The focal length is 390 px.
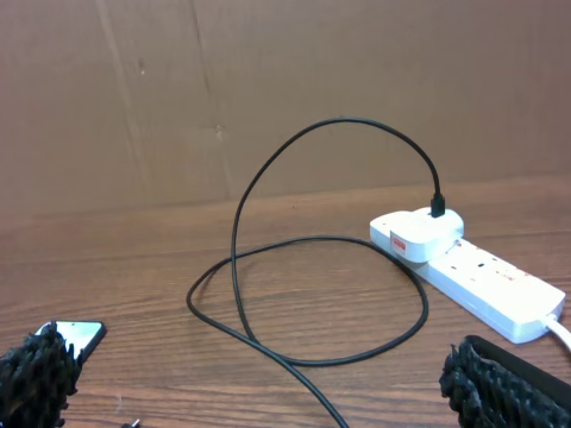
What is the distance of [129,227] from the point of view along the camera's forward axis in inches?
23.82

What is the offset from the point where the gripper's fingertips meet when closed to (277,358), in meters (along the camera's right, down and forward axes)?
(-0.002, 0.080, 0.210)

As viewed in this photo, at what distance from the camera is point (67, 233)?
618mm

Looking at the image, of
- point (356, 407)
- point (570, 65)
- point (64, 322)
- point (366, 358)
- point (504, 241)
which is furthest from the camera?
point (570, 65)

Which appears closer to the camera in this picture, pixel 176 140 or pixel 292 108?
pixel 292 108

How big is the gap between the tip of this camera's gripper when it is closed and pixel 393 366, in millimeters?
246

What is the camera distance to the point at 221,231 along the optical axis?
0.56 meters

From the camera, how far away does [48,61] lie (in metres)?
0.58

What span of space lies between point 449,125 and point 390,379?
0.41 m

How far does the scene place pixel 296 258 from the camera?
0.46 metres

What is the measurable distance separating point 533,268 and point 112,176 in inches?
24.42

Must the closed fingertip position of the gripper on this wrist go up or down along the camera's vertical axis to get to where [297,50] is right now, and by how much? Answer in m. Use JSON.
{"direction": "up", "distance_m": 0.267}

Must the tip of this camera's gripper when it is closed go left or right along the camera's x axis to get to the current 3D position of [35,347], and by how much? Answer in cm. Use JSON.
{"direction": "left", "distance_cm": 4.8}

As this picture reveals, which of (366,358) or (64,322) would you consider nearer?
(366,358)

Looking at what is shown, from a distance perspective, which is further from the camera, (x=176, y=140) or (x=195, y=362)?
(x=176, y=140)

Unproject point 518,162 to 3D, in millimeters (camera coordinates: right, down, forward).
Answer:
(346, -77, 586)

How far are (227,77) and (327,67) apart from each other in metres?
0.15

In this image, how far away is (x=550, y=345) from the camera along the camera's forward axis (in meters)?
0.31

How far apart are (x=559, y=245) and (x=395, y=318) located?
212mm

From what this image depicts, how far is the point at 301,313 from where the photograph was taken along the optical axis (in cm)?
37.8

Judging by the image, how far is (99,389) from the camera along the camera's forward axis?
322 millimetres

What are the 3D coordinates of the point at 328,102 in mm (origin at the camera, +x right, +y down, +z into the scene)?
(64, -165, 574)

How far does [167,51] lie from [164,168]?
0.18 m

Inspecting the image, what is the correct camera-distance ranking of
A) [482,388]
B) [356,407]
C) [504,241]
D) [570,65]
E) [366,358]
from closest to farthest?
1. [482,388]
2. [356,407]
3. [366,358]
4. [504,241]
5. [570,65]

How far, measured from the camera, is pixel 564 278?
37.5 centimetres

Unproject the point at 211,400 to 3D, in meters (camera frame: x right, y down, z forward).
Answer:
(-0.059, 0.146, 0.301)

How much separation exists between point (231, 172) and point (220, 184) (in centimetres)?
2.9
